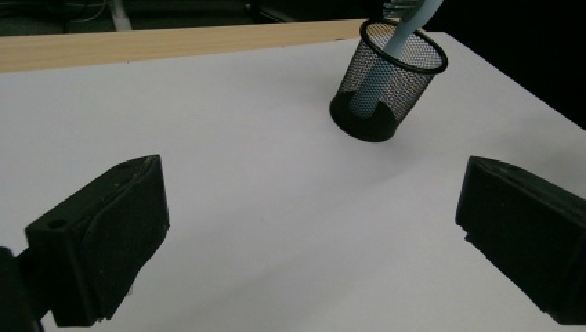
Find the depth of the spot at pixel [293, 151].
It's about 30.0 cm away.

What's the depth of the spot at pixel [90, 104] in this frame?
The camera is 27.6 cm from the spot at pixel [90, 104].

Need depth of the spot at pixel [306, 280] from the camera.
Looks like 22.2 cm.

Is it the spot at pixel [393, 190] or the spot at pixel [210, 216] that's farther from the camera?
I'd go with the spot at pixel [393, 190].

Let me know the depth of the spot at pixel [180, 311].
Depth: 18.9 cm.

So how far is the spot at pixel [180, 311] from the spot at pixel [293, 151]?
It's about 17.0 cm.

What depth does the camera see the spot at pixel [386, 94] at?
Maybe 28.8 cm.

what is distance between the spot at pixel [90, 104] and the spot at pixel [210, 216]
Around 16.2 cm.

